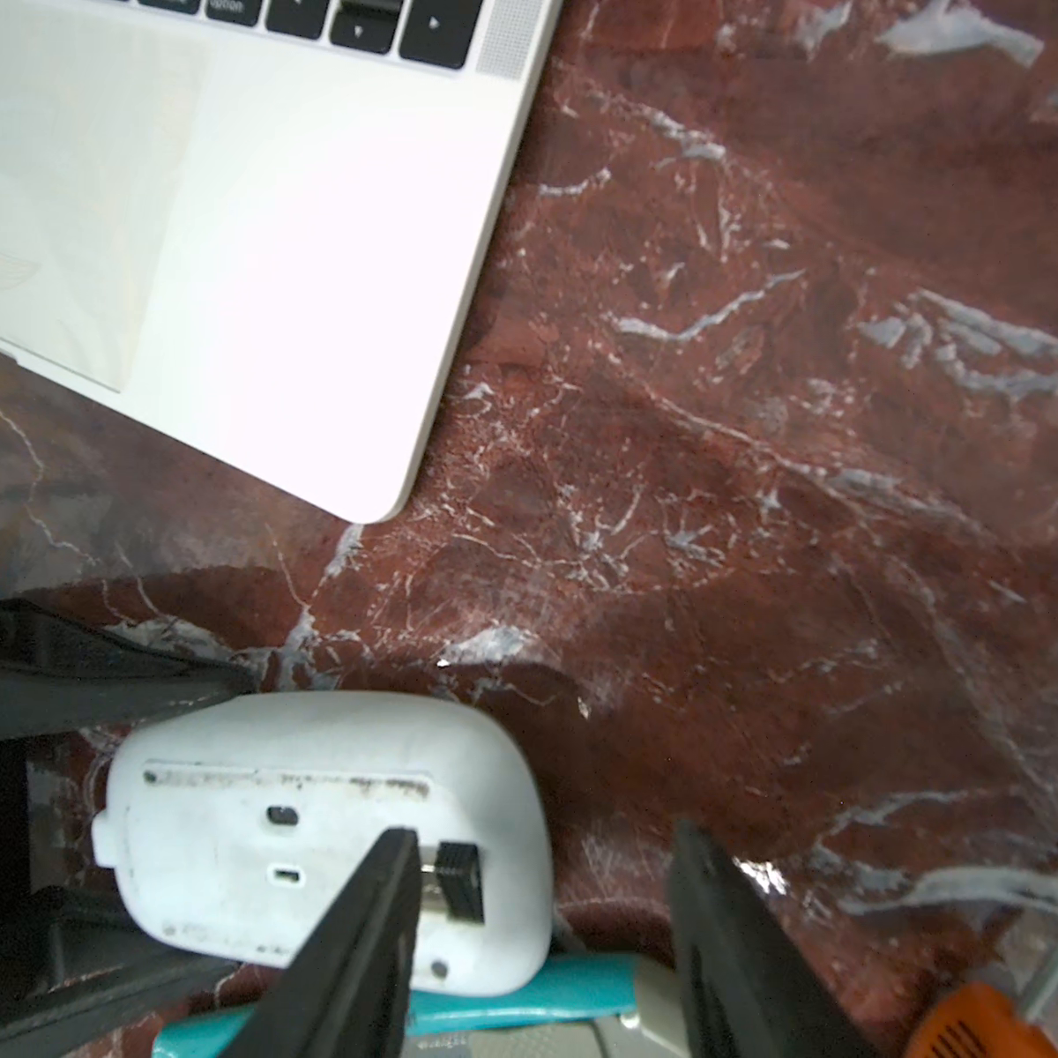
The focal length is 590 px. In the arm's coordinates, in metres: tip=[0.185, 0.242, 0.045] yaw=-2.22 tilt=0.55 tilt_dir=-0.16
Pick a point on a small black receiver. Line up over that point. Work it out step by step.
Small black receiver: pixel (463, 880)
Where the gripper would land: (594, 770)
Error right in the picture ≈ -0.019 m
Error up in the picture ≈ -0.010 m
Picture right, in the arm's axes = (cos(yaw), sin(yaw)) = (cos(-2.22), sin(-2.22)) = (-0.605, -0.797)
Picture up, in the arm's axes = (-sin(yaw), cos(yaw)) = (0.797, -0.605)
Move = error right × picture right + error up × picture up = -0.019 × (-0.605, -0.797) + (-0.010) × (0.797, -0.605) = (0.004, 0.021) m
New position = tip + move = (0.185, 0.242) + (0.004, 0.021) = (0.189, 0.263) m
Length of the move = √(0.004² + 0.021²) = 0.021 m
Lined up to begin with (within 0.02 m)? 0.021 ≥ 0.02, so no
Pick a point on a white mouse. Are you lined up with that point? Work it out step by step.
White mouse: pixel (259, 824)
Where the gripper would land: (594, 770)
Error right in the picture ≈ -0.065 m
Error up in the picture ≈ -0.008 m
Picture right, in the arm's axes = (cos(yaw), sin(yaw)) = (cos(-2.22), sin(-2.22)) = (-0.605, -0.797)
Picture up, in the arm's axes = (-sin(yaw), cos(yaw)) = (0.797, -0.605)
Move = error right × picture right + error up × picture up = -0.065 × (-0.605, -0.797) + (-0.008) × (0.797, -0.605) = (0.033, 0.057) m
New position = tip + move = (0.185, 0.242) + (0.033, 0.057) = (0.218, 0.299) m
Length of the move = √(0.033² + 0.057²) = 0.066 m
Lined up (within 0.02 m)? 0.066 ≥ 0.02, so no
